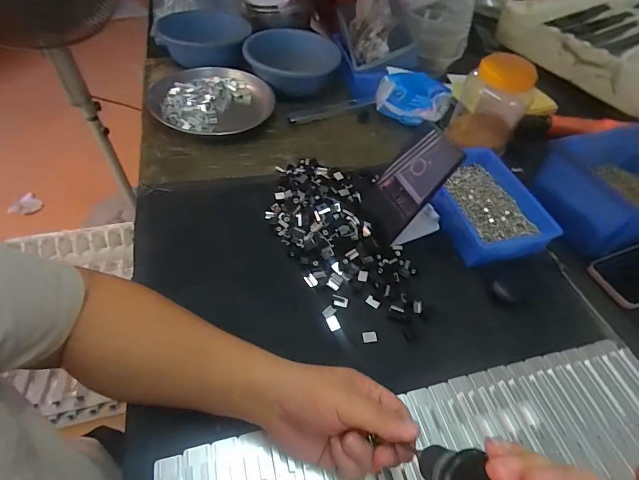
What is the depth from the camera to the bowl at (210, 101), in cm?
71.7
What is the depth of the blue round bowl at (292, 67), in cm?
79.5
